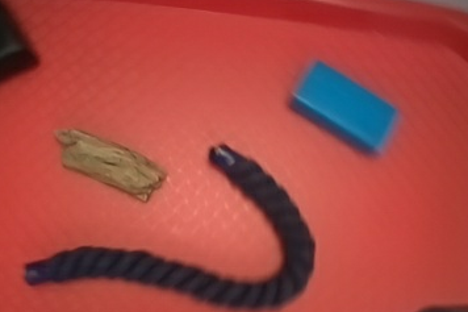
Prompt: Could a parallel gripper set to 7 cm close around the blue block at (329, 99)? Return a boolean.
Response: true

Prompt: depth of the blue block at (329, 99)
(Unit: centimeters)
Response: 25.6 cm

